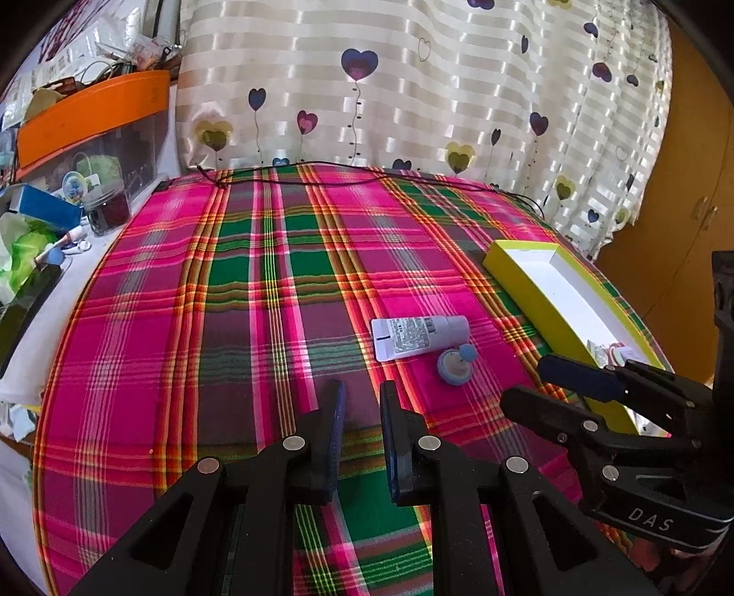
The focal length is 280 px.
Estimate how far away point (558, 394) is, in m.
0.19
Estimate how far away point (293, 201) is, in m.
0.34
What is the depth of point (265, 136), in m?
0.43
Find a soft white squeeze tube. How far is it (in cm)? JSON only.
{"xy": [398, 338], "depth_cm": 19.8}
